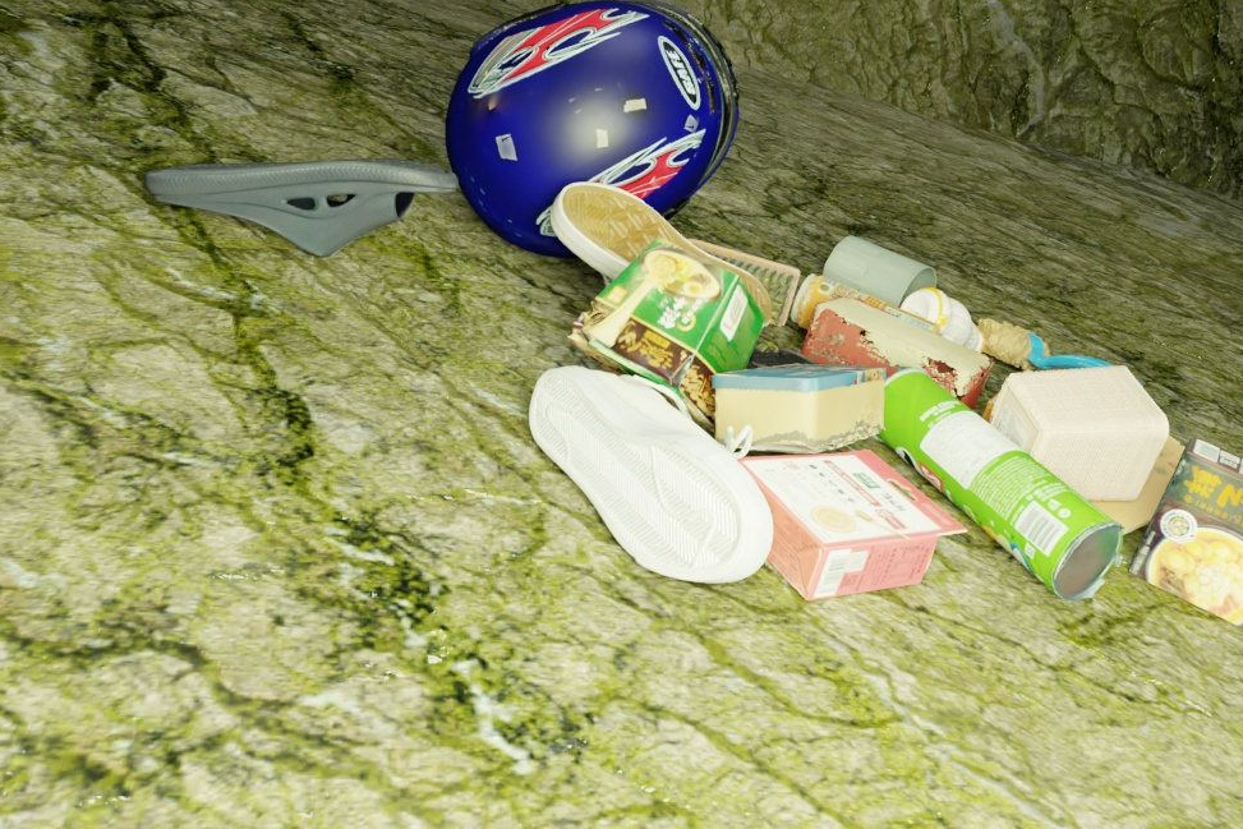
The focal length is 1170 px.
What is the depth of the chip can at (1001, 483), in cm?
91.4
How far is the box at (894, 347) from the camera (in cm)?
110.6
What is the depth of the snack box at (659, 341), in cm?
89.0
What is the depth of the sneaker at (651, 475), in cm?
76.5
